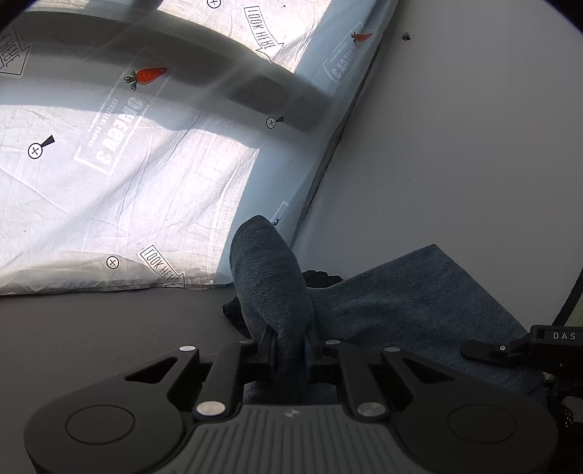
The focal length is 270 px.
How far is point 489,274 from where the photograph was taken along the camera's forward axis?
427 mm

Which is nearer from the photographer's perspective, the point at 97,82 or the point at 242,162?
the point at 97,82

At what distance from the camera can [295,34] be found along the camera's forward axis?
16.57 inches

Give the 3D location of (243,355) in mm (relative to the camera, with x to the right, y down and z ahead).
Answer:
(-17, 34, 96)

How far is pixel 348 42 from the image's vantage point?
0.507 meters

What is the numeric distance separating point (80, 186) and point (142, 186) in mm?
124

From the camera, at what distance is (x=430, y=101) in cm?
48.5

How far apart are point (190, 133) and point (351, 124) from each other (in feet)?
1.399

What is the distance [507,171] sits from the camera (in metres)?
0.383

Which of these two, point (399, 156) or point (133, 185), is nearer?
point (133, 185)

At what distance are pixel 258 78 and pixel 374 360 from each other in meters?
0.540

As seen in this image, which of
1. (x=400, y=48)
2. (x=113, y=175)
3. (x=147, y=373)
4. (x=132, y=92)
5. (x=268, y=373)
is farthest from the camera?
(x=400, y=48)

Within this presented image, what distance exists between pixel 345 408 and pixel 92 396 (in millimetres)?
69

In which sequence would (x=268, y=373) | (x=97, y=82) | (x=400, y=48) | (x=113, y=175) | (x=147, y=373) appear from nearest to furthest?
(x=147, y=373) < (x=268, y=373) < (x=97, y=82) < (x=113, y=175) < (x=400, y=48)

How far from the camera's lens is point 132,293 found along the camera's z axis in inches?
19.86

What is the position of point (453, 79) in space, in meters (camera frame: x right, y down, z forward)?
(0.376, -0.424, 0.432)

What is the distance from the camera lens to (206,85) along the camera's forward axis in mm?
390

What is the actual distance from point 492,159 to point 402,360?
545 mm

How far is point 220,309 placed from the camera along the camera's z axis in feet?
1.948

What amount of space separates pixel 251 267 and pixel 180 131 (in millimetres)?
410

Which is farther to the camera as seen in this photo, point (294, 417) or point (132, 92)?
point (132, 92)

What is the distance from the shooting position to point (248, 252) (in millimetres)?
141

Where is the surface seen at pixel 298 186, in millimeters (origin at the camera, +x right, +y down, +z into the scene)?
(21, -198, 679)
